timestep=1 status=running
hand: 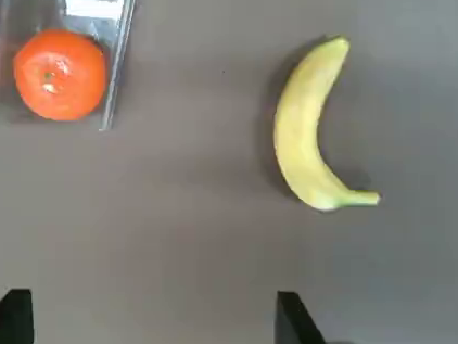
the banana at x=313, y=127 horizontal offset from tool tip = right: 0.13 m
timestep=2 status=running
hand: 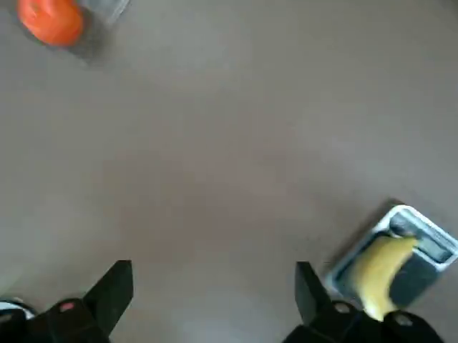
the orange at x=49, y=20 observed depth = 0.37 m
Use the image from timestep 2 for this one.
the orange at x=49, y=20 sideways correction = left: 0.24 m
